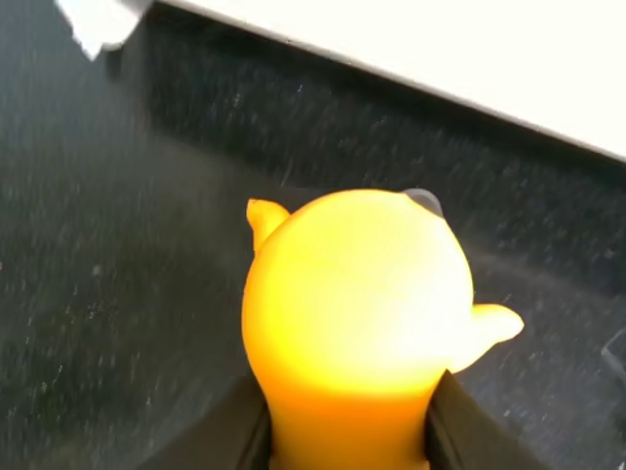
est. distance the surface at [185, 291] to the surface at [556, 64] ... 224 mm
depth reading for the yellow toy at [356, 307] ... 68 mm
